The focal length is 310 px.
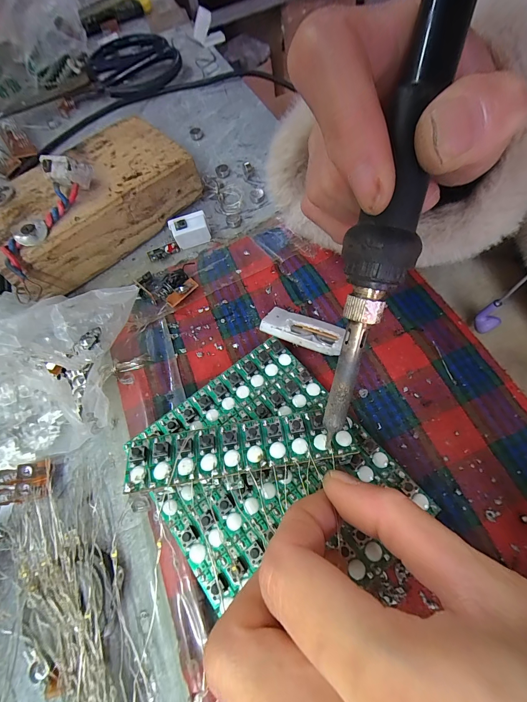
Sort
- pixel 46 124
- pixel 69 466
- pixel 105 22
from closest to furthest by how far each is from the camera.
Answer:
pixel 69 466, pixel 46 124, pixel 105 22

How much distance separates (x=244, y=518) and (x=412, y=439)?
0.090m

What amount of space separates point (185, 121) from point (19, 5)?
166mm

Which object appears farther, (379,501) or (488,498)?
(488,498)

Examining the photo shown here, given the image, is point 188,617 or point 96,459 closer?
point 188,617

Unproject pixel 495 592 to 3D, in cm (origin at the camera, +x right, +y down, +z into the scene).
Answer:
(5.5, 5.8, 7.4)

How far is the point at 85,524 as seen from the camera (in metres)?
0.154

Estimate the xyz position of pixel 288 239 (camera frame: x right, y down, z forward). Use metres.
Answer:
(0.017, -0.078, 0.213)

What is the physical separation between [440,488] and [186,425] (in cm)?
12.4

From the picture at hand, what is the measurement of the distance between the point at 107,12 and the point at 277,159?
39.1 centimetres

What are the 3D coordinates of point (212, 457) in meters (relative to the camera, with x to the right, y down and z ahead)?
(-0.021, 0.044, 0.126)

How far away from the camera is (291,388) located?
0.157 metres

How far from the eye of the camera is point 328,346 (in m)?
0.162

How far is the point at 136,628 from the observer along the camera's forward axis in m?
0.135

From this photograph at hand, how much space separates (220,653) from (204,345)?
139 mm

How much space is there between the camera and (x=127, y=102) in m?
0.307

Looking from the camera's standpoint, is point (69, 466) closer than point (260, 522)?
No

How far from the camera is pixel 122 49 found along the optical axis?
0.324 m

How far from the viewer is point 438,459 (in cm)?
14.9

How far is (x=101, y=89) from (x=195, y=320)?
296 mm

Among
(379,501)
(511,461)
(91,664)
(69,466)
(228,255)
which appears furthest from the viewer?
(228,255)

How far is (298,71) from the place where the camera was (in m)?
0.081

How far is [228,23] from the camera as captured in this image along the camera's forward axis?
92.0 cm
